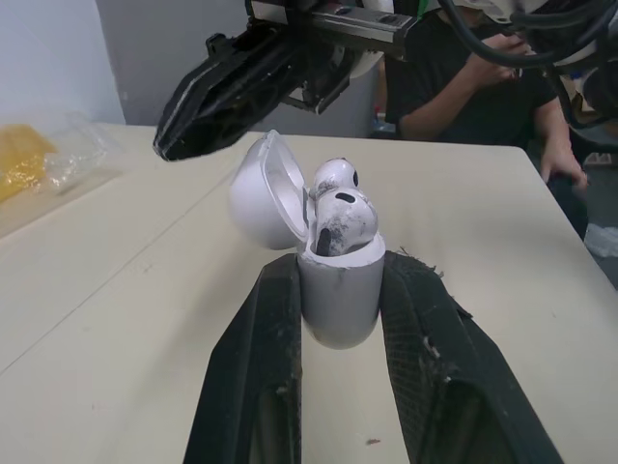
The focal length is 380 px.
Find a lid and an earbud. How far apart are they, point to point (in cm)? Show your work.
Lid: pixel (266, 188), depth ≈ 8.2 cm
Earbud: pixel (346, 217), depth ≈ 8.7 cm
Gap in the image plane ≈ 1.8 cm
Depth gap = 8.7 - 8.2 = 0.5 cm
Distance = sqrt(gap in the image plane^2 + depth gap^2) = sqrt(1.8^2 + 0.5^2) = 1.9 cm
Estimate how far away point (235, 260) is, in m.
0.334
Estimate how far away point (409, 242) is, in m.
0.348
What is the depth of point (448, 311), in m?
0.069
